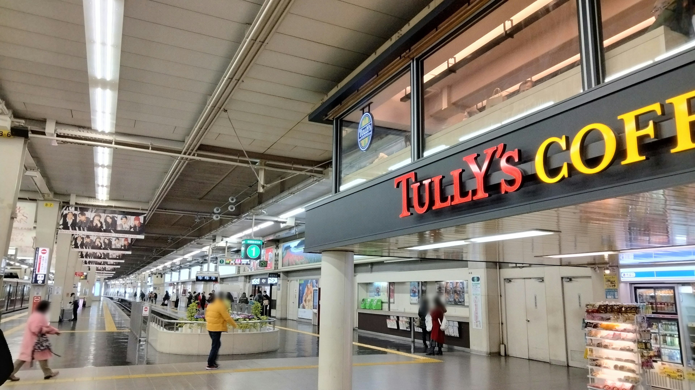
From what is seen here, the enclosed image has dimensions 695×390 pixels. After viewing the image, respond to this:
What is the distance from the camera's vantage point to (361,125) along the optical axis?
22.3 feet

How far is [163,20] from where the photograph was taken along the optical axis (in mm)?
5996

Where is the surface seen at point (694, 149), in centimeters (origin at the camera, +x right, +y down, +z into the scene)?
(194, -26, 259)

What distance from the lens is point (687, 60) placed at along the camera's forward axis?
269 centimetres

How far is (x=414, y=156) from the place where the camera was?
5418 millimetres

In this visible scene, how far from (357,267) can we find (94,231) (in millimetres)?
10037

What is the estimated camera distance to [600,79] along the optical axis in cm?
338

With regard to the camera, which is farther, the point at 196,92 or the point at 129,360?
the point at 129,360

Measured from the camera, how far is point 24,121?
930 centimetres

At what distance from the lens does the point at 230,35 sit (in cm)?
633

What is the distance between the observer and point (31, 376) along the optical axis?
826cm

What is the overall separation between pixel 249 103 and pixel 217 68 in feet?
4.02

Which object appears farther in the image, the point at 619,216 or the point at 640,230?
the point at 640,230

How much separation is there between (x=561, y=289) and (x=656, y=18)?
885 centimetres

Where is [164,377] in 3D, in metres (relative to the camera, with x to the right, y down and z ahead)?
(-3.34, 3.33, 8.46)

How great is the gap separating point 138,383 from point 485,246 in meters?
6.16

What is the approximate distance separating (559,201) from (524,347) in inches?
380

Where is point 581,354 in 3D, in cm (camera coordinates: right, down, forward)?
(516, 352, 1021)

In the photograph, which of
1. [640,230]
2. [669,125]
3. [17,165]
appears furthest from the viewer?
[17,165]

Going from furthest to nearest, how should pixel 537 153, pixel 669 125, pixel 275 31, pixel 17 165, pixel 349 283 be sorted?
pixel 17 165 > pixel 349 283 > pixel 275 31 > pixel 537 153 > pixel 669 125

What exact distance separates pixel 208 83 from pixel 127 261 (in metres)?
48.8

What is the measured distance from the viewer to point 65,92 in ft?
26.8

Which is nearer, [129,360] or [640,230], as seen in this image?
[640,230]
